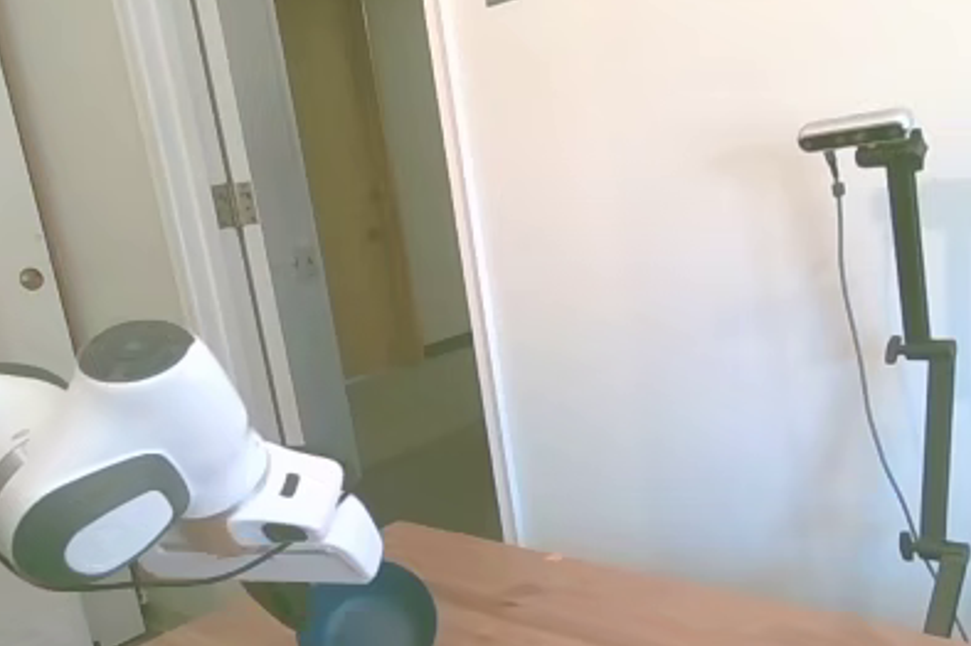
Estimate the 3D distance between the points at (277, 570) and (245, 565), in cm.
2.6
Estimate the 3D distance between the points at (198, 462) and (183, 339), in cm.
8.3
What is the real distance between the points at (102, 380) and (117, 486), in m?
0.066
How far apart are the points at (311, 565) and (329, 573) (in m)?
0.015
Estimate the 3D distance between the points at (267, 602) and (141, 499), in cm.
24.6
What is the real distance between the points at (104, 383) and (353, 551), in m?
0.225
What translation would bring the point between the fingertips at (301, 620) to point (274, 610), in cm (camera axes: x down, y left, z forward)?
-1.6, 1.5, -3.3
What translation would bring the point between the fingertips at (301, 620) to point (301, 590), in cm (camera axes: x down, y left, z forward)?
-3.3, -0.9, -3.7
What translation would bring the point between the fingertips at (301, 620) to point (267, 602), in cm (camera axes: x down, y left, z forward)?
-2.4, 1.9, -4.2
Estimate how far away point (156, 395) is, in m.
0.605
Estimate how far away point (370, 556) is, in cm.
76.4
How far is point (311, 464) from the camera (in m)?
0.731
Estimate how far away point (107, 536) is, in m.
0.608
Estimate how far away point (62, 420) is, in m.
0.600
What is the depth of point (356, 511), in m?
0.749
